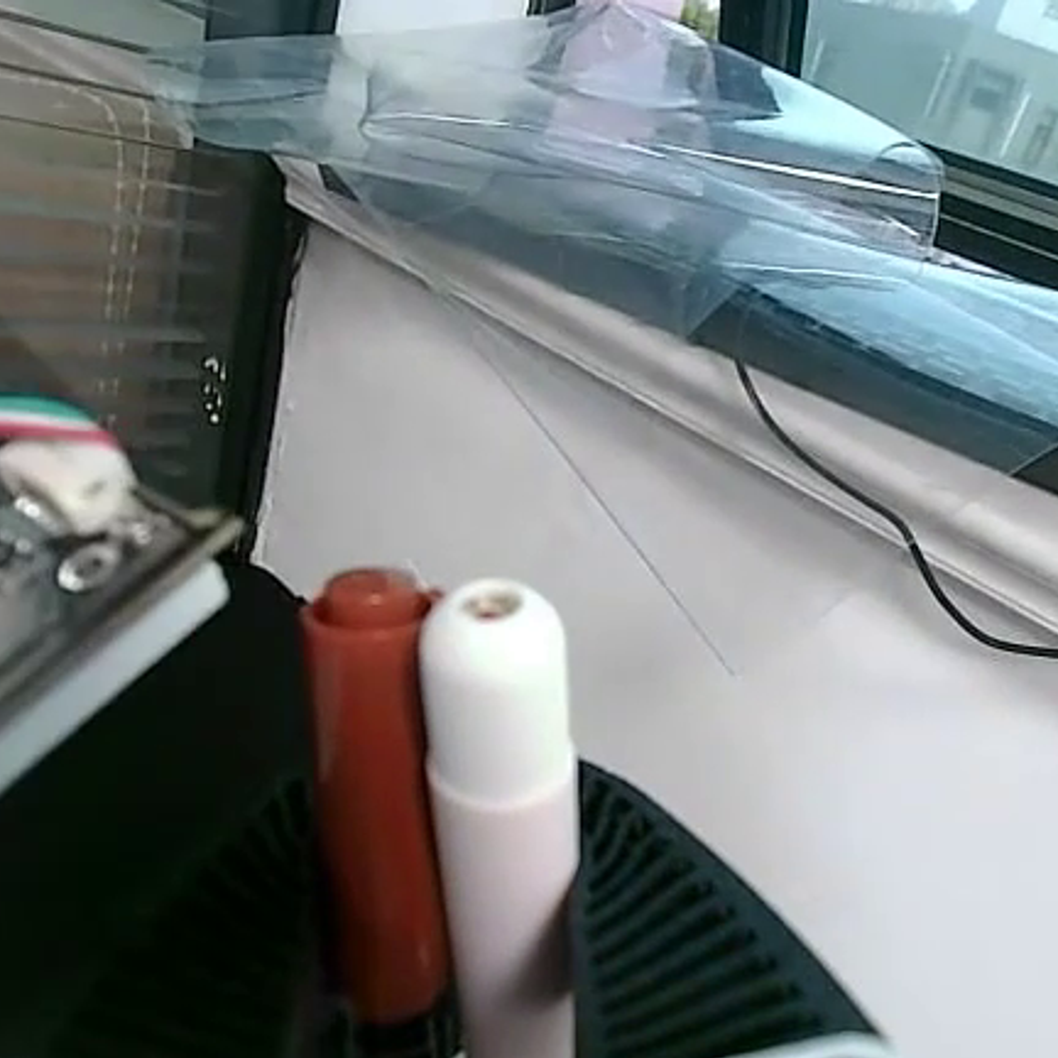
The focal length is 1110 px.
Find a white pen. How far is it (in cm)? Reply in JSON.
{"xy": [505, 836], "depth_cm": 10.3}
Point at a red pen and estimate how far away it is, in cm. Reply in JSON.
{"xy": [375, 811], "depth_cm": 10.5}
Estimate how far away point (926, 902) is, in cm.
46.7
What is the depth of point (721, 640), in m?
0.519
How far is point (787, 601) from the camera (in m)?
0.491
